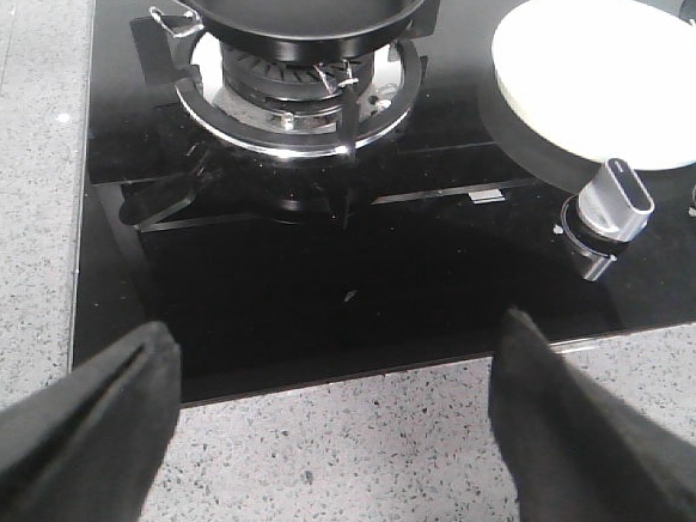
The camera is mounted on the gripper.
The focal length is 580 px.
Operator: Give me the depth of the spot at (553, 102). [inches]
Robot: Looks like 16.6 in.
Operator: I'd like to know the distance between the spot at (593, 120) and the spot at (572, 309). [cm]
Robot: Close to 15.6 cm.
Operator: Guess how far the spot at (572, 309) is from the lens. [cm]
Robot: Maybe 33.3 cm.
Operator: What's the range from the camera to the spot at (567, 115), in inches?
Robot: 16.2 in, roughly.
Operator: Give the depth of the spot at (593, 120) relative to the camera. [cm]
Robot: It's about 41.2 cm away.
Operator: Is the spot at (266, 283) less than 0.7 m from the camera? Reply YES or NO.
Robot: YES
